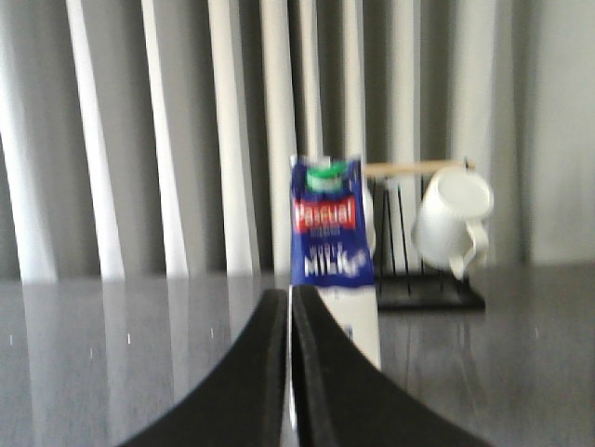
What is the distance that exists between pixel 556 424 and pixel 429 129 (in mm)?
516

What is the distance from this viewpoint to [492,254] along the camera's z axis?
30.94 inches

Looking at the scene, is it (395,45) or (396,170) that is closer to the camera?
(396,170)

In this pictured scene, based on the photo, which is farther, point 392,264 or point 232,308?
point 392,264

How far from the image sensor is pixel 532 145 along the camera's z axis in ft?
2.545

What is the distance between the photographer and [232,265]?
30.90 inches

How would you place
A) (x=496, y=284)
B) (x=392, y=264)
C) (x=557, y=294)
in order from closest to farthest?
1. (x=557, y=294)
2. (x=496, y=284)
3. (x=392, y=264)

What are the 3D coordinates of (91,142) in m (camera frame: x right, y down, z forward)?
(-0.342, -0.101, 0.759)

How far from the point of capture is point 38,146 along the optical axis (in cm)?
78.1

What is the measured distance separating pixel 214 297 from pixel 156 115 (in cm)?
30.8

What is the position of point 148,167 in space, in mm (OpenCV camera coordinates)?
(-261, -62, 796)

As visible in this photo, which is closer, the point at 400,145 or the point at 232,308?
the point at 232,308

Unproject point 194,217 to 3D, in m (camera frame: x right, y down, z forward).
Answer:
(-0.177, 0.025, 0.780)

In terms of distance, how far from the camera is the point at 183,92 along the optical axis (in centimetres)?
74.9

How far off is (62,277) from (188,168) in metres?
0.306

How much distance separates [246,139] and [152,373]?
1.307 feet

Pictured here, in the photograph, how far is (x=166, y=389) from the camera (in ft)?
1.440

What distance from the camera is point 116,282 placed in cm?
78.3

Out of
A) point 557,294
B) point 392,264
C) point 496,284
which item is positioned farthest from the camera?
point 392,264

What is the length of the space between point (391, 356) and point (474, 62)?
0.486 m

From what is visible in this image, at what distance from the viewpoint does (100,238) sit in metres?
0.789

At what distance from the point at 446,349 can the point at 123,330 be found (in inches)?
15.36

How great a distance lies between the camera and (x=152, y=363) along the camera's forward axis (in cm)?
48.9
